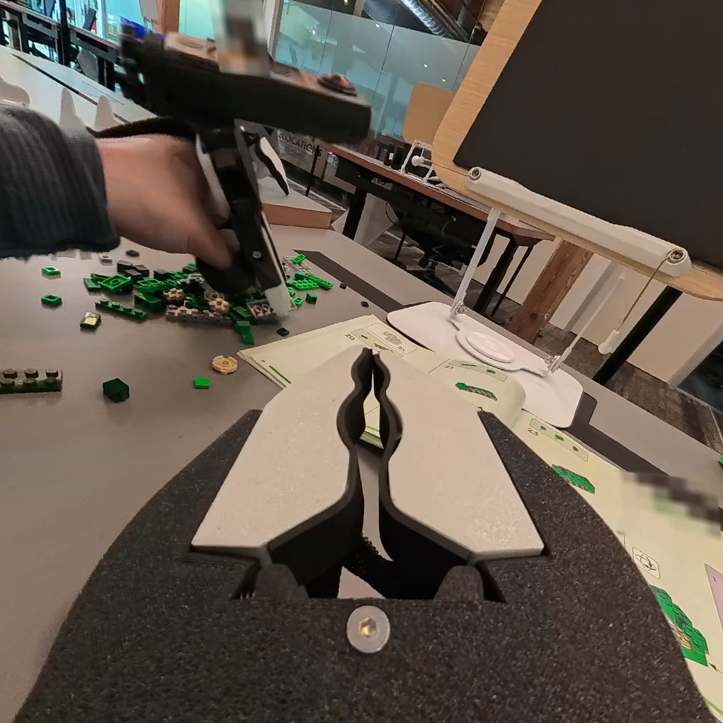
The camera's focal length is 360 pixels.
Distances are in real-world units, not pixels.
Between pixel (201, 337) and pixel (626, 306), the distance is 378cm.
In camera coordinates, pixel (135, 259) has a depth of 35cm.
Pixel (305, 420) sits 9cm from the camera.
